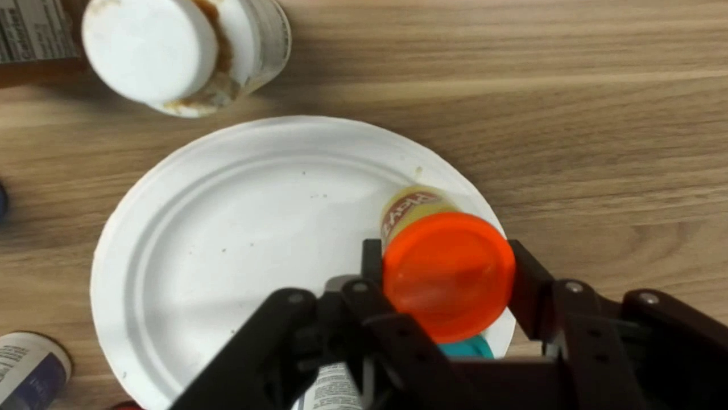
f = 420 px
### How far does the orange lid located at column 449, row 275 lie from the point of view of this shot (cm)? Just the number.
15.3

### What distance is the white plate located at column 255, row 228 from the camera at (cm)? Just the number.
21.7

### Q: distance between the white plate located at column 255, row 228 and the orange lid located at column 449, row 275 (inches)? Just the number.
4.3

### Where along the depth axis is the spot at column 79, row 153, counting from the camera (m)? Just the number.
0.202

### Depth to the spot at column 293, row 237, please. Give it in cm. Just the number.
22.1

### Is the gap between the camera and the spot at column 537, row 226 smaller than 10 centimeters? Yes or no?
no

